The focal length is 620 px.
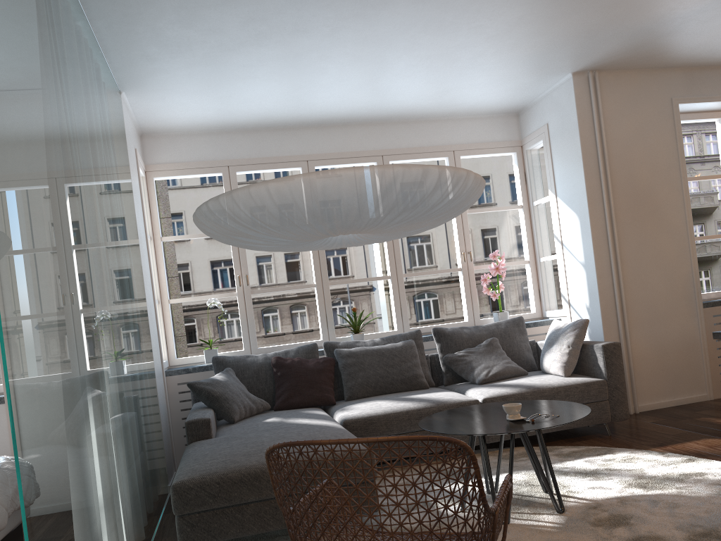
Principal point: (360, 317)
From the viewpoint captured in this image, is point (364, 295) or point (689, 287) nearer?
point (689, 287)

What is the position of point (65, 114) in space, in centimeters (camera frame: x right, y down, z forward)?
(-117, -81, 248)

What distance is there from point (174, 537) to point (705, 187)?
59544mm

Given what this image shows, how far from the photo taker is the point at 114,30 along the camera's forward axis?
136 inches

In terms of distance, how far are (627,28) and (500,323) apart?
2.35 meters

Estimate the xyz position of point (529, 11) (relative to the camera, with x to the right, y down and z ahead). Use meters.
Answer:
(1.04, -1.88, 3.84)

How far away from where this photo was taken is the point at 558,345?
4.67 meters

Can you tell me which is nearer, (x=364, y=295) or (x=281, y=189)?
(x=281, y=189)

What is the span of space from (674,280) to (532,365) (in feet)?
4.53

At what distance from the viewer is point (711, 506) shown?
281 cm

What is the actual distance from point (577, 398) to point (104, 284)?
3132 mm

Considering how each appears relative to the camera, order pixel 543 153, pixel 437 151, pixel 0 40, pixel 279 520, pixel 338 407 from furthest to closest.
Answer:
pixel 543 153 > pixel 437 151 > pixel 338 407 > pixel 279 520 > pixel 0 40

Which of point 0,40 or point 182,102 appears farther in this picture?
point 182,102

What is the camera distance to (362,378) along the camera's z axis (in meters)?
4.68

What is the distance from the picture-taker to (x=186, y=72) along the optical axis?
4.12m

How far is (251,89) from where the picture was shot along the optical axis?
453 centimetres

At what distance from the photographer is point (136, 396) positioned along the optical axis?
11.1 feet

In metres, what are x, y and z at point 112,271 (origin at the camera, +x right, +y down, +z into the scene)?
(-1.24, -0.23, 3.11)

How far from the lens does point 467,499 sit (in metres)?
3.33

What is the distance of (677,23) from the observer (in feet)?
14.1

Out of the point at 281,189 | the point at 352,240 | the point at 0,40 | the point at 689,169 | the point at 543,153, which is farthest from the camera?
the point at 689,169

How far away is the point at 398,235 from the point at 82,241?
1.52 m

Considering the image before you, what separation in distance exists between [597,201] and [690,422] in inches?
72.5
